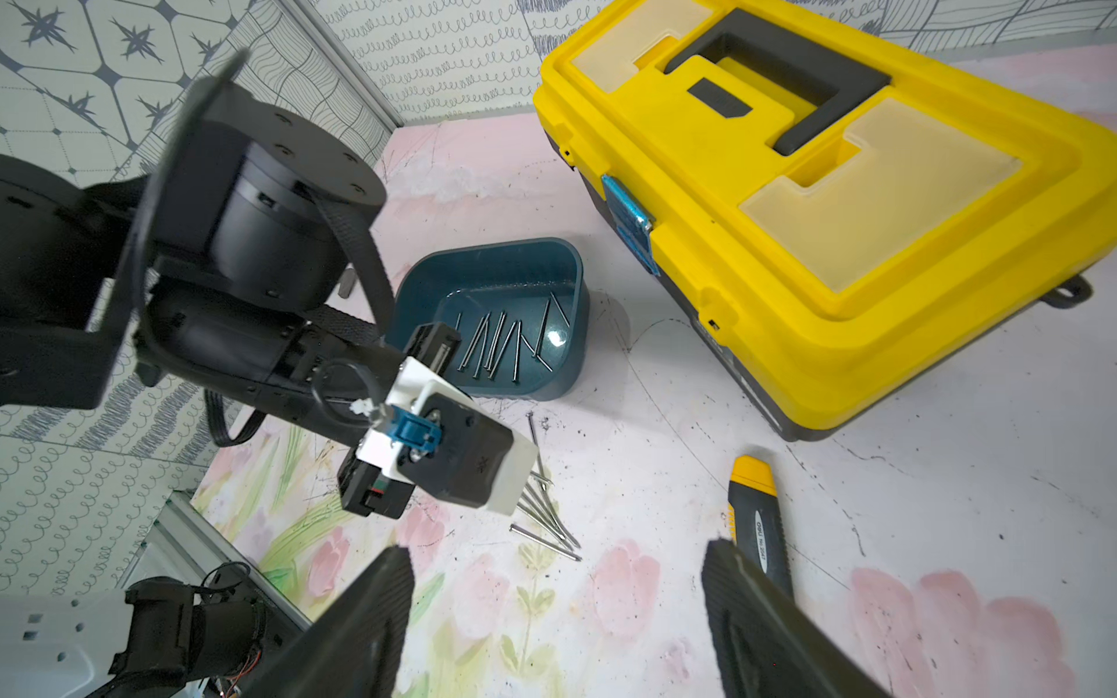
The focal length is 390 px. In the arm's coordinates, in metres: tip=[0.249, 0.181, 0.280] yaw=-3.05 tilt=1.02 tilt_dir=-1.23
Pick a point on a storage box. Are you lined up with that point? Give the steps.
Storage box: at (579, 327)
Going straight down, the gripper lands at: (680, 572)
Error right in the picture ≈ -0.062 m
Error up in the picture ≈ 0.196 m
Picture right, in the arm's axes = (cos(yaw), sin(yaw)) = (cos(-3.05), sin(-3.05)) = (-0.996, -0.091)
Picture up, in the arm's axes = (-sin(yaw), cos(yaw)) = (0.091, -0.996)
Move = error right × picture right + error up × picture up = -0.062 × (-0.996, -0.091) + 0.196 × (0.091, -0.996) = (0.080, -0.190) m
Goal = tip + move = (0.249, 0.181) + (0.080, -0.190) = (0.329, -0.009) m
Distance to move = √(0.080² + (-0.190)²) = 0.206 m
Lined up (within 0.02 m)? 0.206 ≥ 0.02, so no
